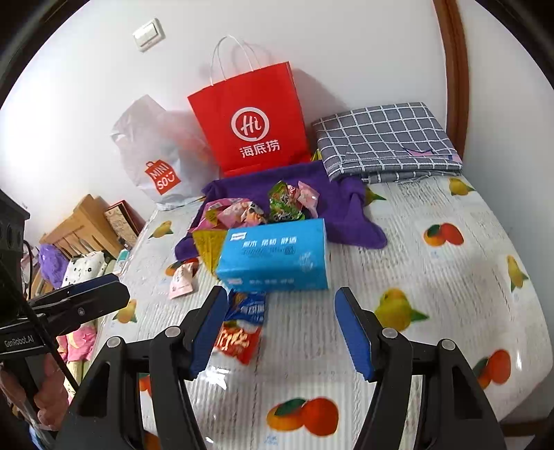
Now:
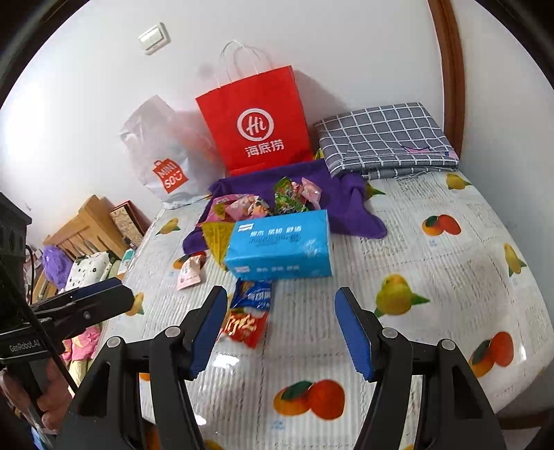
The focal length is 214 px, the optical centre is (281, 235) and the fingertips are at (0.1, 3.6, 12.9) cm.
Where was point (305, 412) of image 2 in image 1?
[298, 428]
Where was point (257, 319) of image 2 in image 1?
[249, 335]
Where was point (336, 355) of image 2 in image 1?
[331, 374]
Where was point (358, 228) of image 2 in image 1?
[357, 237]
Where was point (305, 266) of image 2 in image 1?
[300, 280]
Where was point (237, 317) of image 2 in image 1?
[230, 332]
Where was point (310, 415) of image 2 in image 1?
[303, 431]
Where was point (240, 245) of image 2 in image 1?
[233, 255]
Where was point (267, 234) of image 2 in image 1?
[261, 244]
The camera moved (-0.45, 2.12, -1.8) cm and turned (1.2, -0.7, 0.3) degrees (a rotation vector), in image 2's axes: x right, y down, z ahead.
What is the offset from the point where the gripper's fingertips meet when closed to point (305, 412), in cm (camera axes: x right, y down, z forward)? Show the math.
In image 1: (298, 428)
Lens distortion: too large to triangulate
Estimated depth ≈ 18.0 cm
Right of the camera ≈ 2.7 cm
Down from the camera ≈ 20.2 cm
From the fingertips = (right, down, depth) − fingertips = (2.7, 20.2, 18.0) − (0.1, 3.6, 12.9) = (2.6, 16.6, 5.1) cm
If I closed now, would that point be between the fingertips? no
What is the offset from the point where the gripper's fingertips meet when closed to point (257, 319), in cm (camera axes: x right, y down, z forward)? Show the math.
In image 1: (249, 335)
Lens distortion: too large to triangulate
Estimated depth ≈ 26.6 cm
Right of the camera ≈ -3.2 cm
Down from the camera ≈ 11.2 cm
From the fingertips = (right, down, depth) − fingertips = (-3.2, 11.2, 26.6) − (0.1, 3.6, 12.9) = (-3.3, 7.6, 13.7) cm
If I closed now, would that point be between the fingertips? no
